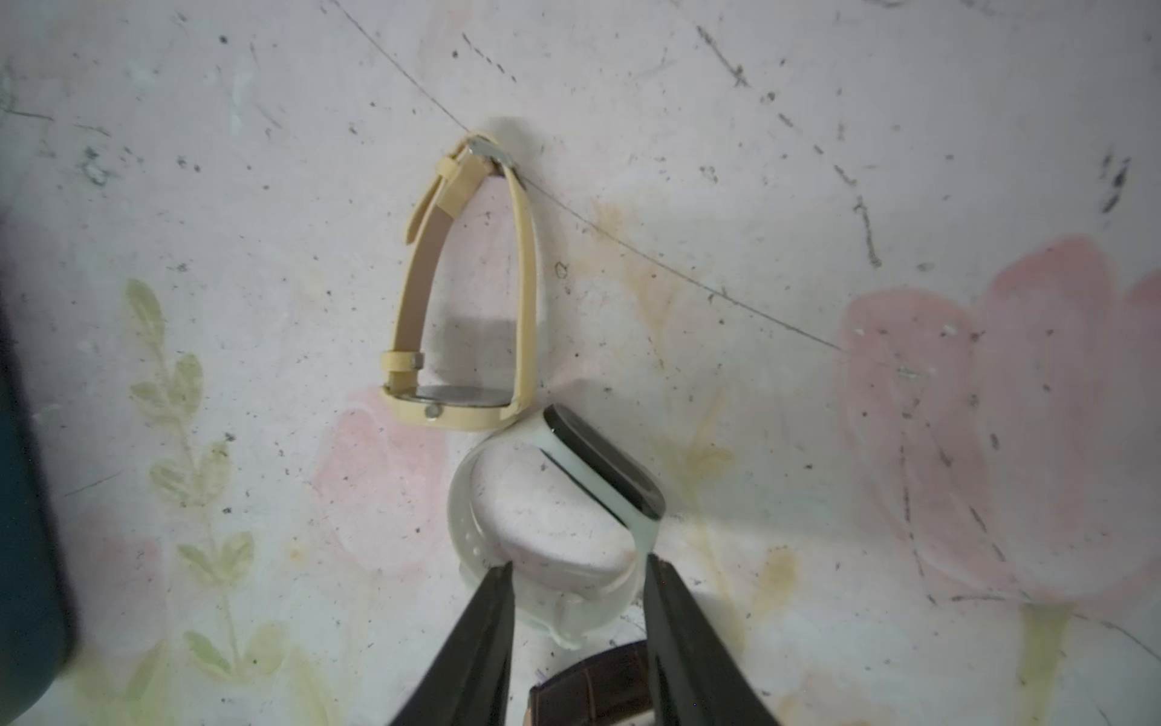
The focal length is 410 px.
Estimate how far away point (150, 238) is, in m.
0.15
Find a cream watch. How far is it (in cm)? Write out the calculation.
Location: (449, 406)
Endpoints: (457, 429), (459, 141)
Apparent size = √((459 − 457)² + (429 − 141)²) = 288 px
Physical size ≈ 7.5 cm
Depth = focal length × physical size / apparent size = 410 × 7.5 / 288 = 10.7 cm
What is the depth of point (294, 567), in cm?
16.0
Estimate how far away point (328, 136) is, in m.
0.14
